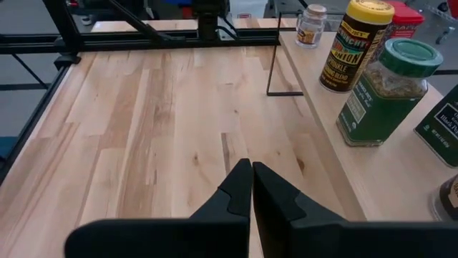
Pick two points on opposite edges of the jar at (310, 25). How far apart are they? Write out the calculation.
Actual span ≈ 4.5 cm
Opposite edges: (297, 22), (323, 28)
Apparent span = √((323 - 297)² + (28 - 22)²) = 27 px
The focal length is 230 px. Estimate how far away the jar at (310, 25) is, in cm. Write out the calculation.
Depth = focal length × actual span / apparent span = 230 × 4.5 / 27 = 38.3 cm
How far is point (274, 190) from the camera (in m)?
0.075
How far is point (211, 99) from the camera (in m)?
0.525
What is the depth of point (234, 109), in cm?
50.6
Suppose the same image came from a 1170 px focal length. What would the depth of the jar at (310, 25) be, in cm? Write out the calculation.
Depth = focal length × actual span / apparent span = 1170 × 4.5 / 27 = 195.0 cm
